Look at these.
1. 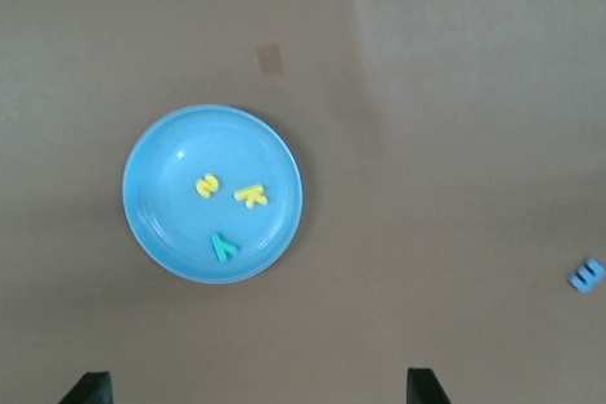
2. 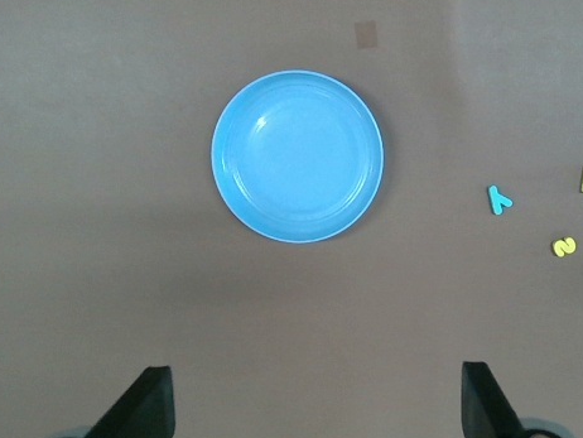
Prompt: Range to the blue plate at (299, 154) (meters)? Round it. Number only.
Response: 0.58

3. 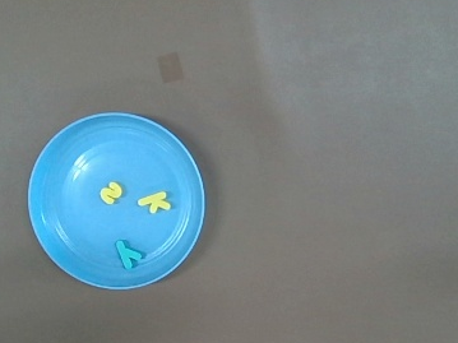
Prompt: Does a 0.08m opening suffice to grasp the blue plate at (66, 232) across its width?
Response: no

